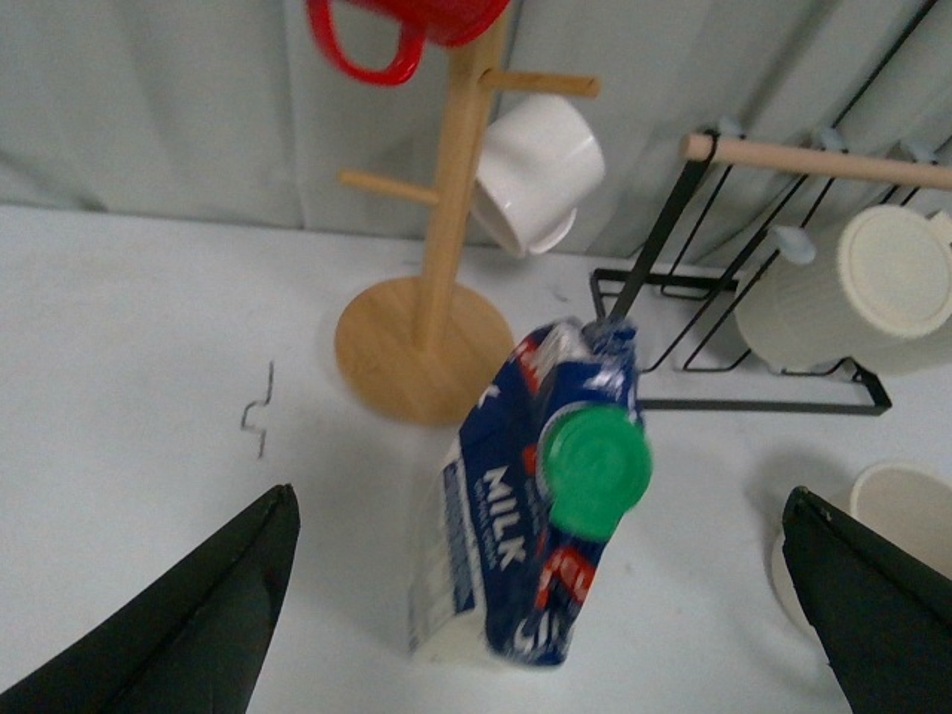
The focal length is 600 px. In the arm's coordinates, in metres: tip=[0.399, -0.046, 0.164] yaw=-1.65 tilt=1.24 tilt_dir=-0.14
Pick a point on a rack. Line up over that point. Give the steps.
Rack: pixel (811, 156)
Going straight down, the gripper lands: below the picture
Offset right in the picture ~ 0.193 m
Offset up in the picture ~ 0.260 m
Picture right, in the arm's axes = (cos(yaw), sin(yaw)) = (cos(-1.65), sin(-1.65)) = (-0.079, -0.997)
Picture up, in the arm's axes = (-sin(yaw), cos(yaw)) = (0.997, -0.079)
Move = offset right * picture right + offset up * picture up = 0.193 * (-0.079, -0.997) + 0.260 * (0.997, -0.079) = (0.244, -0.213) m
Goal = tip + move = (0.399, -0.046) + (0.244, -0.213) = (0.643, -0.259) m
Distance to move = sqrt(0.244**2 + (-0.213)**2) = 0.324 m
Lined up before the move (within 0.02 m)? 0.324 >= 0.02, so no
